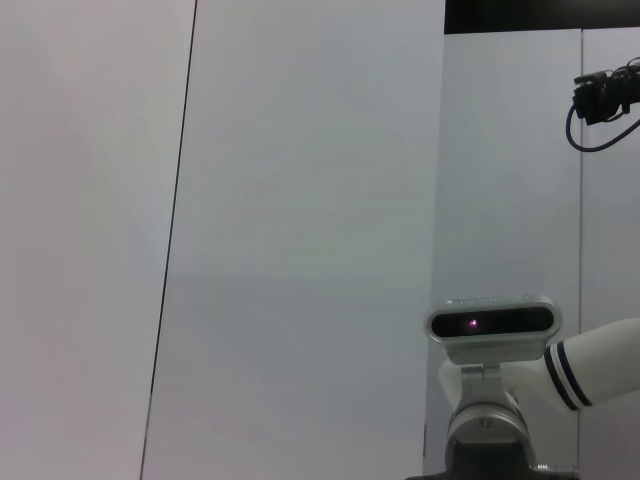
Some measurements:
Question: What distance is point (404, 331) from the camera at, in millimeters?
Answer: That's 742 mm.

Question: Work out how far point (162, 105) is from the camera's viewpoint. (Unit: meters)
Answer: 0.783 m or so.

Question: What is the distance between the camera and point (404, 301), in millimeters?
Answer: I'd say 746 mm.

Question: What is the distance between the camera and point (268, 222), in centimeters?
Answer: I'd estimate 77.9 cm.

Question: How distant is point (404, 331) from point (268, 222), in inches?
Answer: Around 8.6 in, point to point.

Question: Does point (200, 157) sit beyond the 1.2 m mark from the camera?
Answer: no

